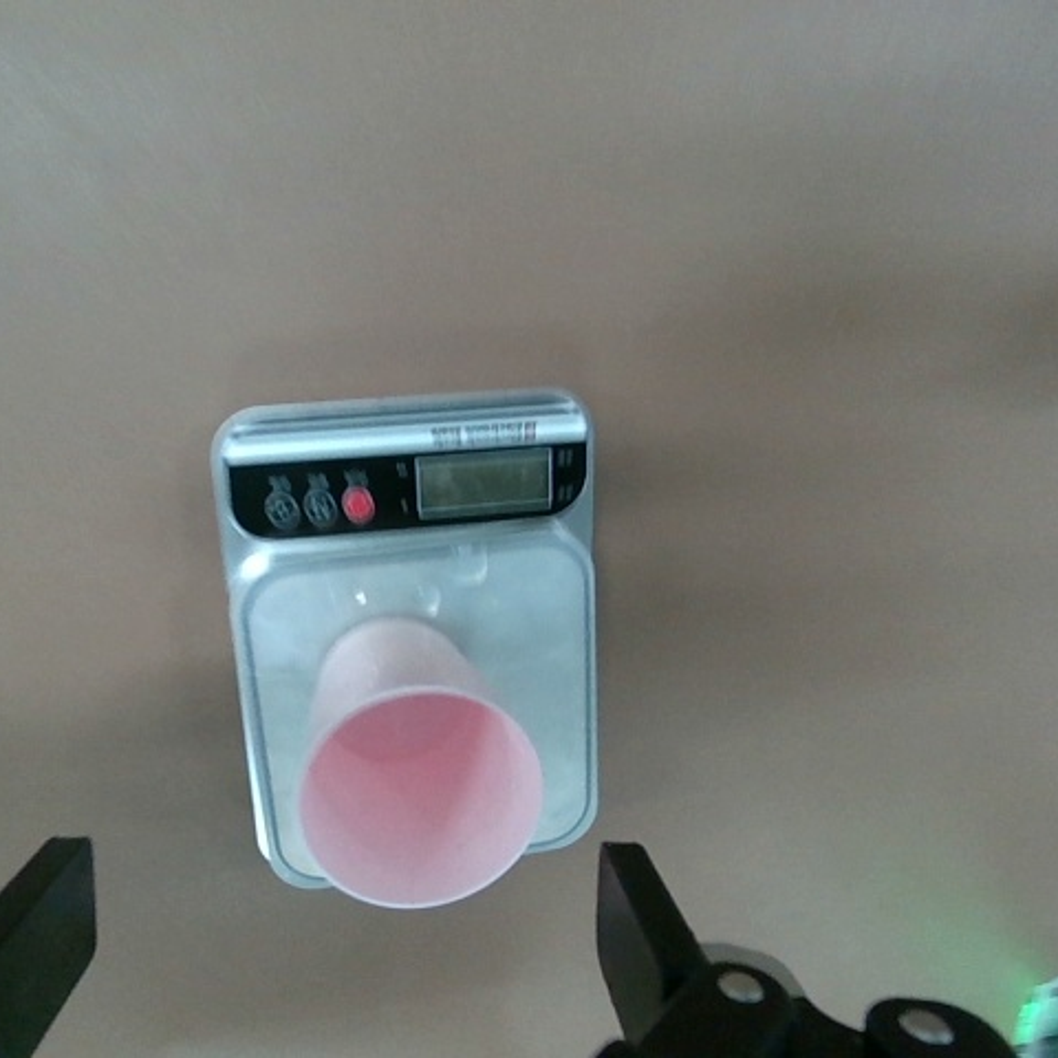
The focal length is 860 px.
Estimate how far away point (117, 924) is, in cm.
39.3
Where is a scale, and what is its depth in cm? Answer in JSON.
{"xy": [433, 512], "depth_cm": 33.2}
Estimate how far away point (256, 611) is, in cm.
32.8
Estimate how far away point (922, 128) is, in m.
0.339
